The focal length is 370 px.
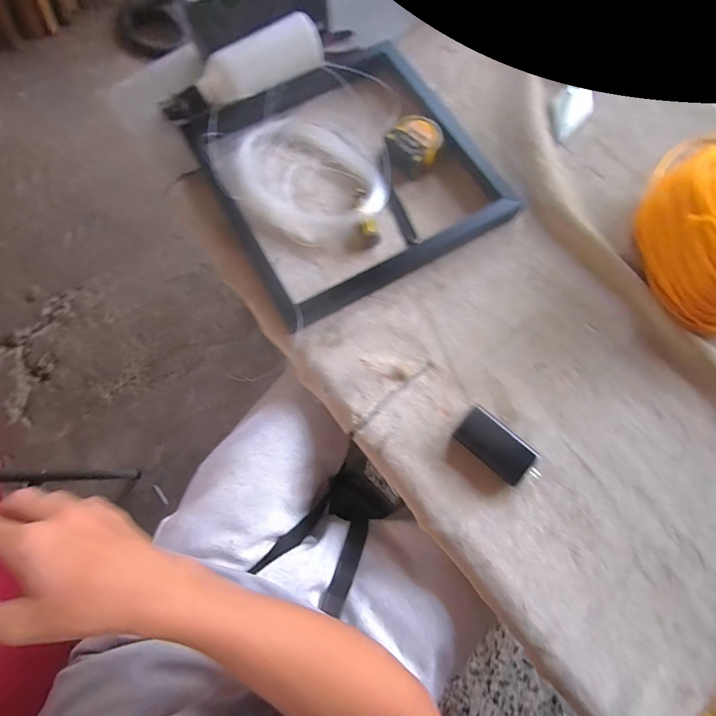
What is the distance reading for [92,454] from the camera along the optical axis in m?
1.139

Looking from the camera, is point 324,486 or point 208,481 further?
point 324,486

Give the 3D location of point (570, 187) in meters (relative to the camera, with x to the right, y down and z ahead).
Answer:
(0.286, -0.229, 0.501)

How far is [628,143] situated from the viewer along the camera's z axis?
52.5cm

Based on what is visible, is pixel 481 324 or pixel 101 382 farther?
pixel 101 382

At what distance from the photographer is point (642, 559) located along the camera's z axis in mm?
380

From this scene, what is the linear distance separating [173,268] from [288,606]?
53.05 inches

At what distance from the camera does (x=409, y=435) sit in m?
0.418

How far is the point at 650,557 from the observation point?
0.380 metres

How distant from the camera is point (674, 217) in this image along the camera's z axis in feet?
1.374

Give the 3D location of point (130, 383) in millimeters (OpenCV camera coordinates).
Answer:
(-752, 84, 1229)

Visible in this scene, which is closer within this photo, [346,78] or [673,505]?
[673,505]

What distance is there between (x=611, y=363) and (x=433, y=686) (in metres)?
0.401

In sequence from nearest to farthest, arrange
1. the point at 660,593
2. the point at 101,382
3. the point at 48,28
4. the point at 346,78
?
the point at 660,593 → the point at 346,78 → the point at 101,382 → the point at 48,28

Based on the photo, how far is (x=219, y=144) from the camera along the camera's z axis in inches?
19.90

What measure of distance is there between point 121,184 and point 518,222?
61.19 inches

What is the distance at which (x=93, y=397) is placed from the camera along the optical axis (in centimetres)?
121.0

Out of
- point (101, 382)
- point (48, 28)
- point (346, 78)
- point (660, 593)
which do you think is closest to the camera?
point (660, 593)

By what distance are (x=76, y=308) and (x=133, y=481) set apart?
668mm

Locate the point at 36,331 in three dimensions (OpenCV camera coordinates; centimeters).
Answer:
(-114.0, -9.3, 132.1)

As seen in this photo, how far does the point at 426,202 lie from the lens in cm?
51.4

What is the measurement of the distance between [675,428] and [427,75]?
580 millimetres

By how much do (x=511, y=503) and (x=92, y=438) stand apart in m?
1.253
